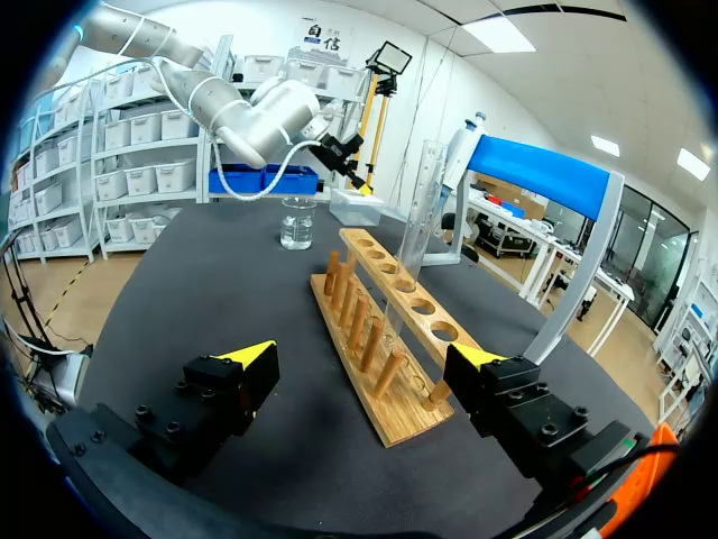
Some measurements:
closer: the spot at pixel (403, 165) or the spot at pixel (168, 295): spot at pixel (168, 295)
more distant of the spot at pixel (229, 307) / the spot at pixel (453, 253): spot at pixel (453, 253)
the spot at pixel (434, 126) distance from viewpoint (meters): 2.472
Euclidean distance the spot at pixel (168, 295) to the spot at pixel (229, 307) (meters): 0.098
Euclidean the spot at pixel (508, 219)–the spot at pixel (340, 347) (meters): 1.847
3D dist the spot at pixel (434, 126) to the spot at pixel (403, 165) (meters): 0.711
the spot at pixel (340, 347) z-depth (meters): 0.224
